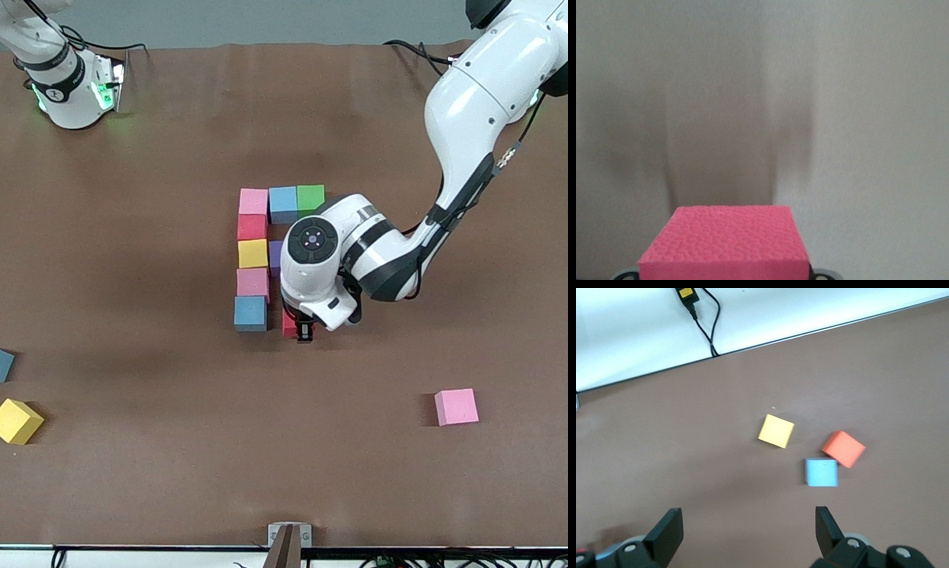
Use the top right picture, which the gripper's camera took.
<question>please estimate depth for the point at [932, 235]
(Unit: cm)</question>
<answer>That's 21 cm.</answer>
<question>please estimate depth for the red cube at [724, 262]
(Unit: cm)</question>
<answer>That's 11 cm.</answer>
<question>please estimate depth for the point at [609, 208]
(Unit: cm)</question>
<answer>That's 20 cm.</answer>
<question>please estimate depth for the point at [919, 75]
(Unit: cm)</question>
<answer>That's 19 cm.</answer>
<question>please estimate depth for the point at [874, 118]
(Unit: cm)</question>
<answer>That's 20 cm.</answer>
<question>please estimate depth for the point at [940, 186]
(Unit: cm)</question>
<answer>That's 21 cm.</answer>
